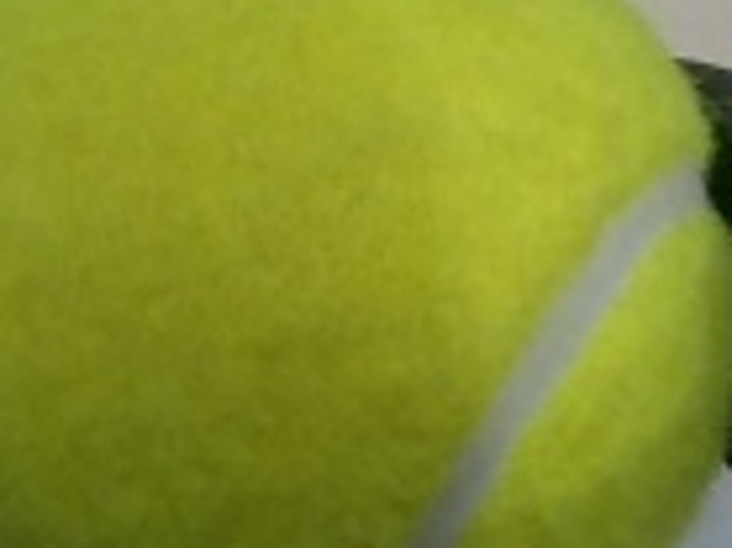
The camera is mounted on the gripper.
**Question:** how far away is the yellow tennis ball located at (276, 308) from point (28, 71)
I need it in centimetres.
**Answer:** I get 2.3 centimetres.

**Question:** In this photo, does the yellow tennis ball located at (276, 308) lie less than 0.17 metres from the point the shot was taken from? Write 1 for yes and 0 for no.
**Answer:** 1

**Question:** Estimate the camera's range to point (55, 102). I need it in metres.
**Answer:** 0.071 metres from the camera.

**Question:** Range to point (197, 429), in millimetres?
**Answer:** About 68 millimetres from the camera.

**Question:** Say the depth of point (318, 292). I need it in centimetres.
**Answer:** Maybe 6.8 centimetres.

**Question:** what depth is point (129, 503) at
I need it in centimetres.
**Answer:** It's 6.8 centimetres away.

